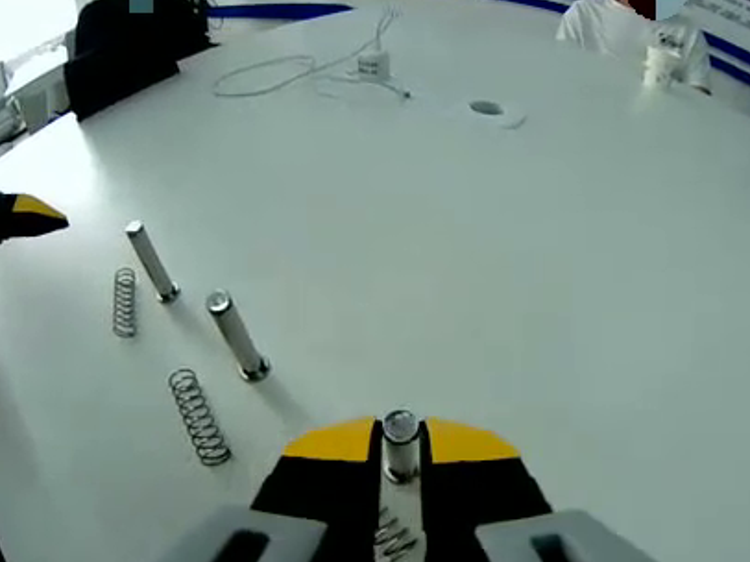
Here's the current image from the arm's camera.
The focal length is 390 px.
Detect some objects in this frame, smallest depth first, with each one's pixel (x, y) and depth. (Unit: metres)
metal spring: [194, 409]; 0.163 m
metal spring: [124, 317]; 0.199 m
white tape roll: [494, 113]; 0.430 m
white power adapter: [374, 65]; 0.477 m

